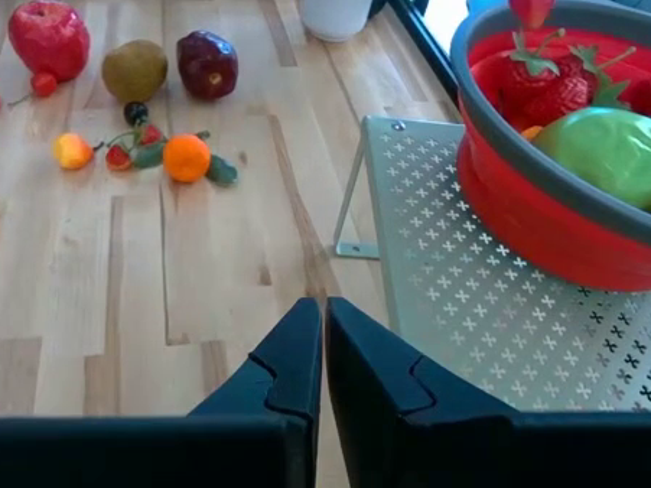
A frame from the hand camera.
(1) whats closer to the camera point (147,13) or point (501,103)
Answer in a sentence.
Solution: Of point (147,13) and point (501,103), the lower depth value goes to point (501,103).
(2) How far does point (414,107) sit from point (404,114)? Answer in a sentence.
Solution: distance from point (404,114) to point (414,107) is roughly 0.9in
(3) What is the distance between the camera and point (414,314)? Answer in a sentence.
Solution: The range from the camera to point (414,314) is 9.2in.
(4) I'd like the distance from the camera to point (414,107). Answer in a sentence.
Solution: The camera is separated from point (414,107) by 22.7in.
(5) Which of these is closer to the viewer: point (409,469) or point (328,72)? Answer in a sentence.
Solution: In this photo, of point (409,469) and point (328,72), the one closer to the camera is point (409,469).
(6) Please report the distance between the lens and point (404,114). Answer in a sentence.
Solution: The camera's distance to point (404,114) comes out to 22.3in.
(7) Please give distance of point (409,469) from point (147,13). Answer in a sentence.
Solution: Measured point to point, point (409,469) and point (147,13) are 27.4in apart.
